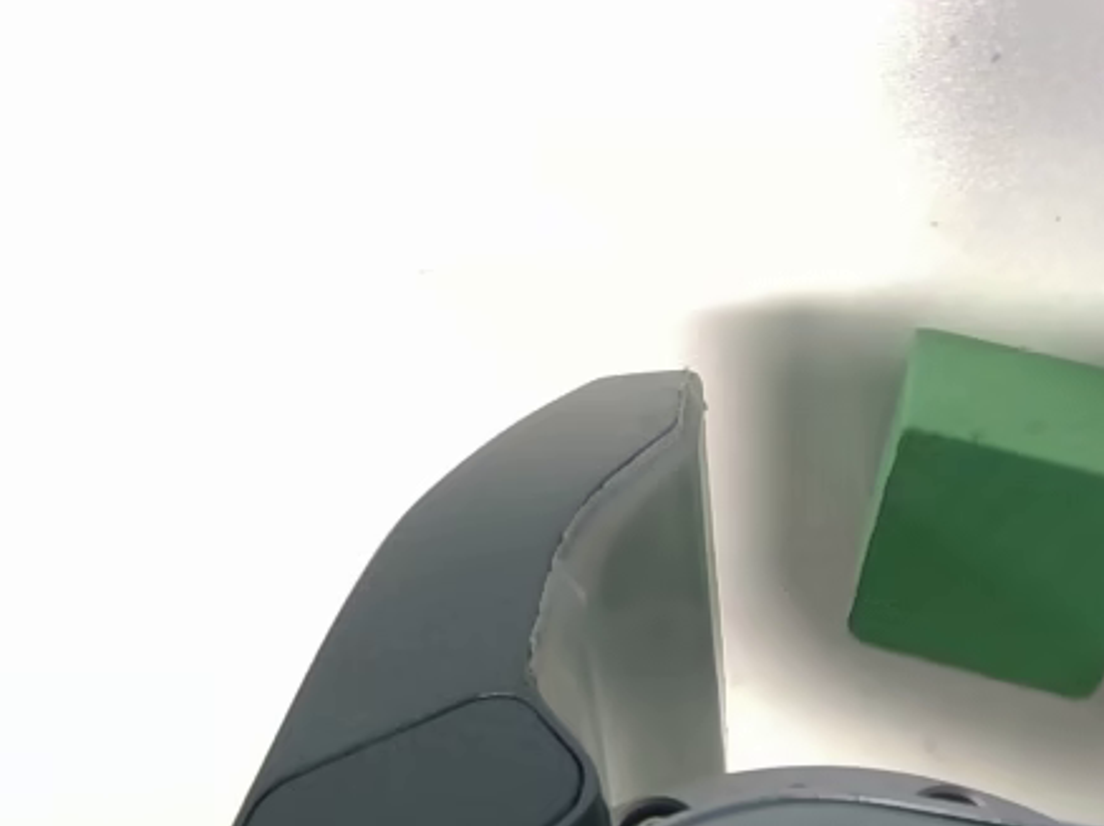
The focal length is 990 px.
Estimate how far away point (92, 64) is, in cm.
18.9
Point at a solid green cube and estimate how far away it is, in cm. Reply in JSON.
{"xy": [1032, 484], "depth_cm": 13.8}
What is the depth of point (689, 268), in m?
0.18
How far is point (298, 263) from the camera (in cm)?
19.8
